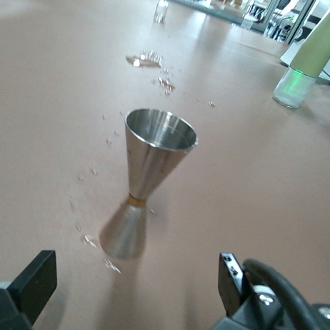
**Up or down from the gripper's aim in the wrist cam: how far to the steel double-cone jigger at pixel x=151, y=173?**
Approximately 5.4cm up.

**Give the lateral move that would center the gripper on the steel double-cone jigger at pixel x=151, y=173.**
Something like 0.8cm to the right.

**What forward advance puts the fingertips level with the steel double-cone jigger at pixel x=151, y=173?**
1.4cm in the pointing direction.

